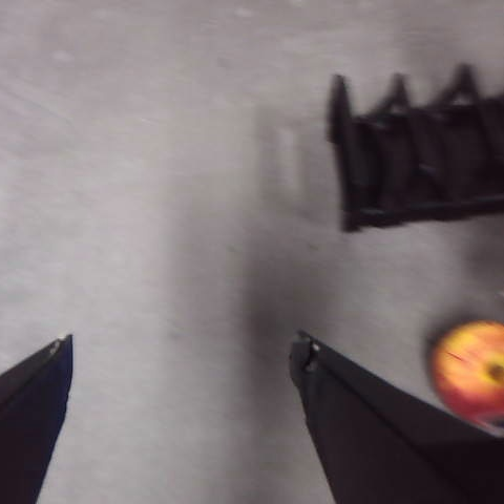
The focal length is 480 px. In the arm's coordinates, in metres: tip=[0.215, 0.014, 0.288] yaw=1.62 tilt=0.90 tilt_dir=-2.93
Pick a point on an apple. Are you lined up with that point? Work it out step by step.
Apple: pixel (475, 370)
Where the gripper would land if it went straight down: (258, 466)
Gap right in the image ~ 0.151 m
Gap up in the image ~ 0.047 m
Image right, in the arm's axes = (cos(yaw), sin(yaw)) = (cos(1.62), sin(1.62)) = (-0.049, 0.999)
Image up, in the arm's axes = (-sin(yaw), cos(yaw)) = (-0.999, -0.049)
Move = gap right * image right + gap up * image up = 0.151 * (-0.049, 0.999) + 0.047 * (-0.999, -0.049) = (-0.054, 0.149) m
Goal = tip + move = (0.215, 0.014) + (-0.054, 0.149) = (0.161, 0.163) m
Distance to move = sqrt((-0.054)**2 + 0.149**2) = 0.158 m
Lined up (within 0.02 m)? 0.158 >= 0.02, so no
